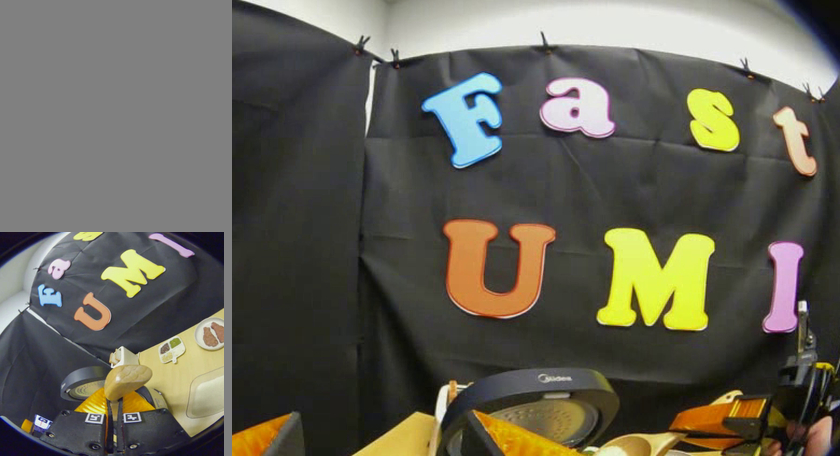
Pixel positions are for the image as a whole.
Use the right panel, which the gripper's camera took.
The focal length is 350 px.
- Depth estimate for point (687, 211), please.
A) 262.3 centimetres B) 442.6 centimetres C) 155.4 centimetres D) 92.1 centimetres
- D) 92.1 centimetres
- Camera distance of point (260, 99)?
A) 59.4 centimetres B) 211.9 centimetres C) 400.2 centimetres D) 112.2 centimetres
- A) 59.4 centimetres
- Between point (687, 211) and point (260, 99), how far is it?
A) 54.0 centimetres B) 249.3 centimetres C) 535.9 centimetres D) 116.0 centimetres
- D) 116.0 centimetres
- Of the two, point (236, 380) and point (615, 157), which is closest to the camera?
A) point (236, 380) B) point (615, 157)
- A) point (236, 380)
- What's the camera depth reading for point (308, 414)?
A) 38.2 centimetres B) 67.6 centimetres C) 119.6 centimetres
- B) 67.6 centimetres
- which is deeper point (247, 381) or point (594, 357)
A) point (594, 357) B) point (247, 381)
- A) point (594, 357)
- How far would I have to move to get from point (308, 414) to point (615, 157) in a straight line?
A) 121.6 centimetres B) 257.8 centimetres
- A) 121.6 centimetres
